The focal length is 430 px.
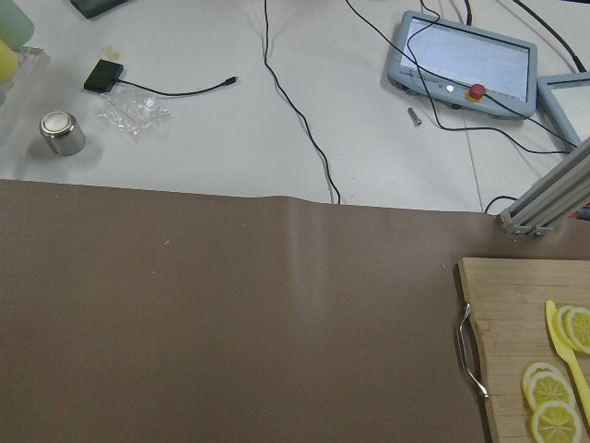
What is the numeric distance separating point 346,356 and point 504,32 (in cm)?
86.7

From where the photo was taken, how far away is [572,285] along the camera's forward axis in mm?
579

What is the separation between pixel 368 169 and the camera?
0.779m

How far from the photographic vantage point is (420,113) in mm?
853

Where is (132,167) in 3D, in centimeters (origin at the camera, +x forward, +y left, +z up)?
(72.7, 27.6, 9.6)

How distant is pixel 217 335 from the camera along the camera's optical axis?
1.689 ft

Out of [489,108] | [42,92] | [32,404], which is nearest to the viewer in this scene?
[32,404]

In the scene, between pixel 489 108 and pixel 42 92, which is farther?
pixel 489 108

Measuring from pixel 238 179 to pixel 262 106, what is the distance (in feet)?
0.563

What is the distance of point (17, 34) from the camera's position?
69.9 cm

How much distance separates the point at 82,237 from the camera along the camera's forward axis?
0.551m

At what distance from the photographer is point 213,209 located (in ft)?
1.936

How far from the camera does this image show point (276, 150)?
0.777m

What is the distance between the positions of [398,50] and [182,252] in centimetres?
62.7

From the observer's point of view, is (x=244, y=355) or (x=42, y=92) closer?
(x=244, y=355)

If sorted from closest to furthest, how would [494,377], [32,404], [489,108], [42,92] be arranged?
[32,404]
[494,377]
[42,92]
[489,108]

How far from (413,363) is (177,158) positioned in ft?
1.646

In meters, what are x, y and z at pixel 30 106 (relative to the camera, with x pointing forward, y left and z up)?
(0.761, 0.471, 0.209)

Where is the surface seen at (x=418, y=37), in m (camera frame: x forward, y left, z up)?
(0.909, -0.260, 0.396)

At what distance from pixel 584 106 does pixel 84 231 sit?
0.949 meters

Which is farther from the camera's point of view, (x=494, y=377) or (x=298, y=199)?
(x=298, y=199)

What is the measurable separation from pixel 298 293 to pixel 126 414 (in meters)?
0.237

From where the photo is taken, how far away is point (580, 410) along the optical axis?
0.506 meters
